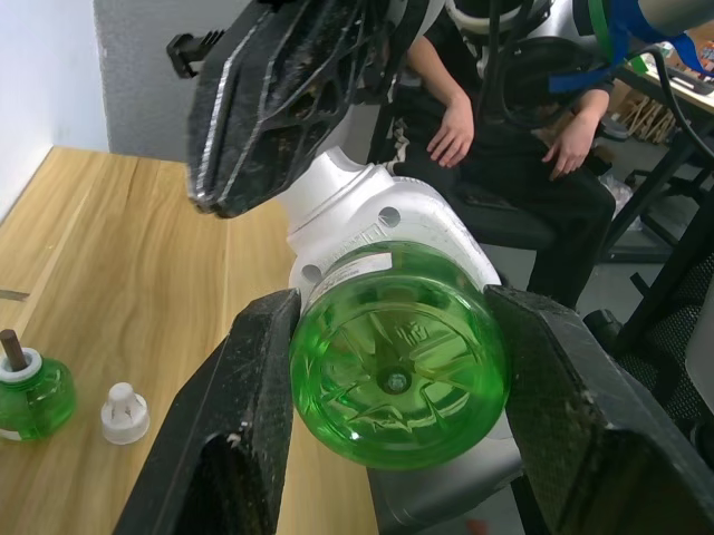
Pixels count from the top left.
[request] Okay, how far behind the green liquid bottle at pixel (395,362) does the spot at (57,455) sit?
1: 63cm
2: 34cm
3: 18cm
[reply] 3
[request] Okay, how far behind the spot at (238,127) does the spot at (88,457) sit?
1: 20cm
2: 9cm
3: 90cm
4: 42cm
[reply] 1
[request] Okay, how far behind the spot at (638,18) does the small white cap at pixel (124,412) sit?
1: 5cm
2: 3cm
3: 8cm
4: 2cm
[reply] 1
[request] Okay, how far behind the spot at (285,455) does the spot at (150,74) sit?
1: 57cm
2: 87cm
[reply] 1
